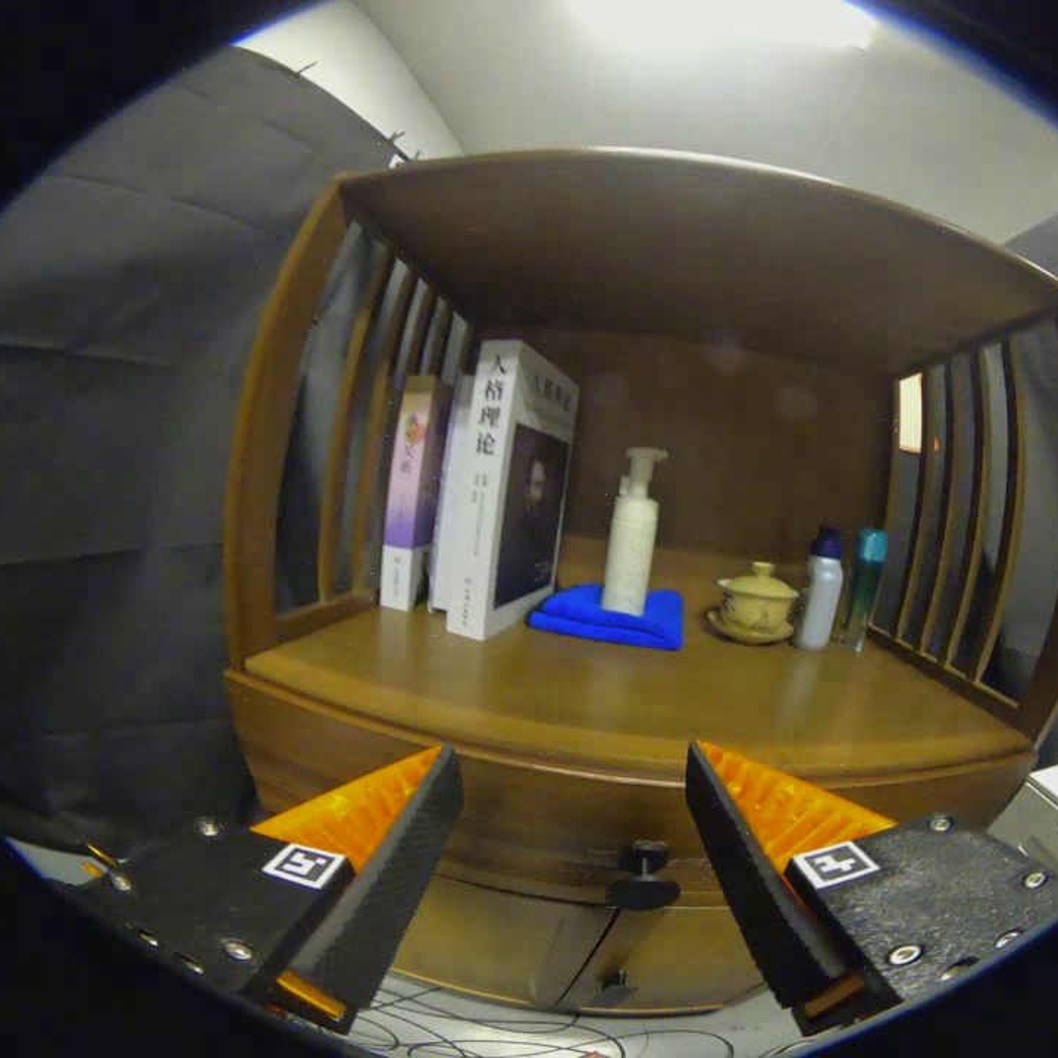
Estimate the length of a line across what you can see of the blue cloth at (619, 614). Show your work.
Physical size ~ 13.3 cm
Endpoints: (539, 607), (682, 621)
Size in the image = sqrt((682 - 539)**2 + (621 - 607)**2) = 144 px
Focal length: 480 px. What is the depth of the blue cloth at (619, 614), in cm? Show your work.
Distance = focal length * physical size / size in the image = 480 * 13.3 / 144 = 44.3 cm
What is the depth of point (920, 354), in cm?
37.7
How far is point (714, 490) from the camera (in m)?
0.543
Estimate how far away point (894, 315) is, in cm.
31.2
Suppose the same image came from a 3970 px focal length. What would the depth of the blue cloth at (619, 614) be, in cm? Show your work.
Distance = focal length * physical size / size in the image = 3970 * 13.3 / 144 = 366.7 cm
